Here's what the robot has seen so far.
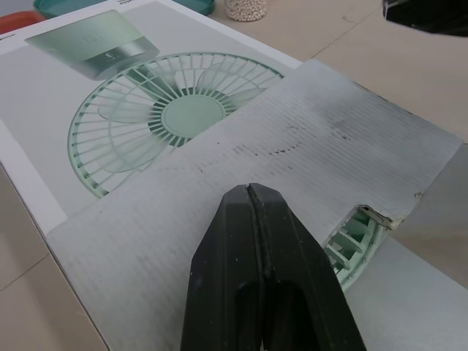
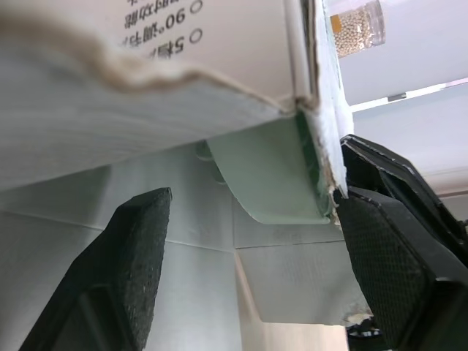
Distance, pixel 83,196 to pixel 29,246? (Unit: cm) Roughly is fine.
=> It's about 2 centimetres.
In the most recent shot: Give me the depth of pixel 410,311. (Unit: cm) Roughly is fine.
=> Pixel 410,311 sits about 6 centimetres away.
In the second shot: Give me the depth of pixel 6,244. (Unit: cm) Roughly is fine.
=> Roughly 7 centimetres.
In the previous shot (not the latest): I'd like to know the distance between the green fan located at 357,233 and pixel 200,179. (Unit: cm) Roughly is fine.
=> About 6 centimetres, straight-line.
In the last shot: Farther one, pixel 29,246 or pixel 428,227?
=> That would be pixel 428,227.
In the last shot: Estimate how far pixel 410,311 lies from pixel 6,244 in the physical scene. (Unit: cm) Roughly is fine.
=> They're about 10 centimetres apart.
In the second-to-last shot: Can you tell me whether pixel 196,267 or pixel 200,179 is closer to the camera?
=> Pixel 196,267, it seems.
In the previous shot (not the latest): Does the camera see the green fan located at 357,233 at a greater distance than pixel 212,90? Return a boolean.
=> False
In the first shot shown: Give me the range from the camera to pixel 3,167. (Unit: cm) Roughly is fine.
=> It's roughly 12 centimetres from the lens.
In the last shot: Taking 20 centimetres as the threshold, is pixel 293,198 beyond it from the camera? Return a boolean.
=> False
